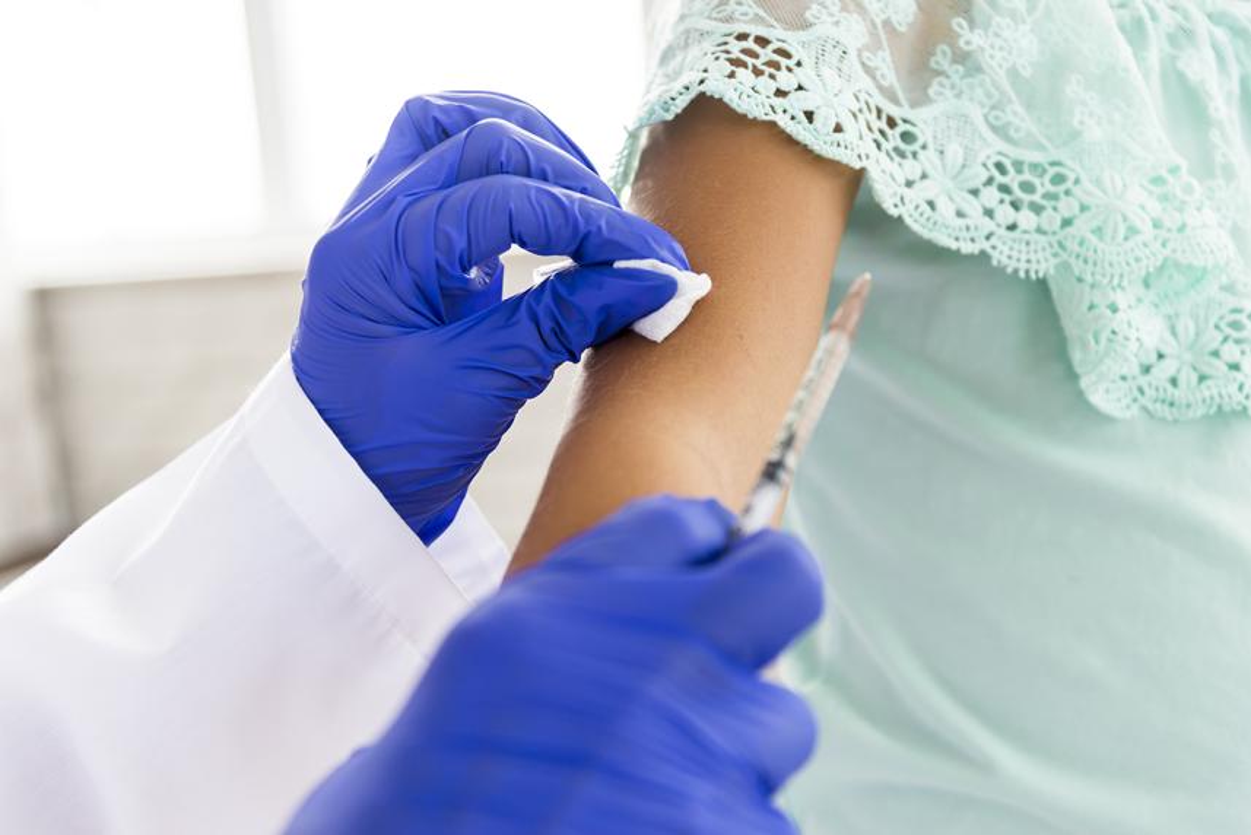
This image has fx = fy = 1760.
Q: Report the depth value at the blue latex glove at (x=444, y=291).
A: I'd estimate 650 millimetres.
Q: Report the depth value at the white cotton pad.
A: I'd estimate 580 millimetres.
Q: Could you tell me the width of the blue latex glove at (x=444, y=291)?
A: 98 millimetres wide.
